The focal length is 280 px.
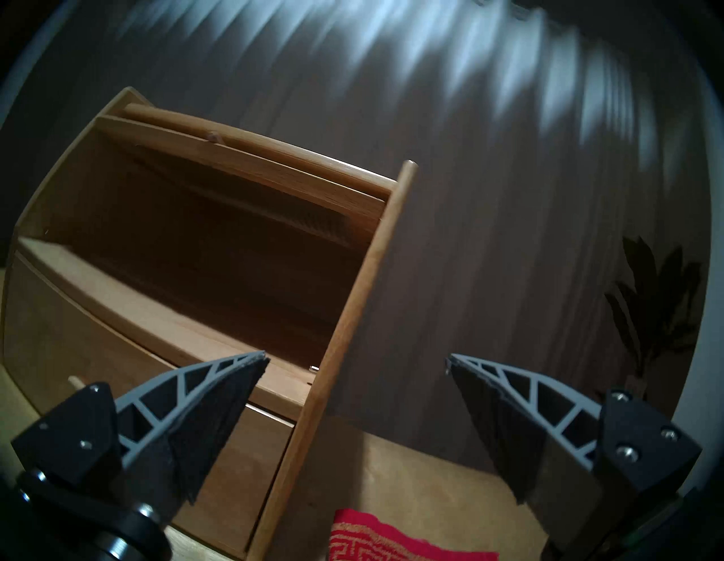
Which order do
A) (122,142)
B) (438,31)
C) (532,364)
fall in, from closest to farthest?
1. (122,142)
2. (532,364)
3. (438,31)

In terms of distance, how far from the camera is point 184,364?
199mm

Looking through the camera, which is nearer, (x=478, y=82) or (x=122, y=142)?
(x=122, y=142)

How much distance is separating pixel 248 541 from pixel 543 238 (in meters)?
1.287

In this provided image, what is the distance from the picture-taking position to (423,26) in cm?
120.6

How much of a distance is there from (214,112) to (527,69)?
152.3 cm

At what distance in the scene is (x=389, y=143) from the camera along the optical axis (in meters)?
1.154

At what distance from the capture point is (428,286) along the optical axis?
106.7cm

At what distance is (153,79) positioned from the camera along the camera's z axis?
4.062 ft

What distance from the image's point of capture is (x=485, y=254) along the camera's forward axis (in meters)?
1.070

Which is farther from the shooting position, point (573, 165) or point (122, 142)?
point (573, 165)

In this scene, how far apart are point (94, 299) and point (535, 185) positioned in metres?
1.399

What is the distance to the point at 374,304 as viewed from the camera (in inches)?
42.07

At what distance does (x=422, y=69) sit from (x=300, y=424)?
1521mm

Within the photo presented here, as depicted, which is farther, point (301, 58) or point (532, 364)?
point (301, 58)

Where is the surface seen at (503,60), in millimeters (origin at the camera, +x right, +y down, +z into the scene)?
(718, -1072, 1154)

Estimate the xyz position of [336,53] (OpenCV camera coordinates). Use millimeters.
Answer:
(-106, -1089, 1205)

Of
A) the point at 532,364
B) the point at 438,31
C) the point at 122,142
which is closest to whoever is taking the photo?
the point at 122,142

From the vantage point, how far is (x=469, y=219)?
109.4 centimetres

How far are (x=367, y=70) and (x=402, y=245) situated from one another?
865 millimetres

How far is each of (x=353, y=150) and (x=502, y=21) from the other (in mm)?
1144

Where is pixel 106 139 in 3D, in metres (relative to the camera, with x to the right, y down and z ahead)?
(-0.321, -0.177, 0.283)

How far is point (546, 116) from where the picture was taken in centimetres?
113.7
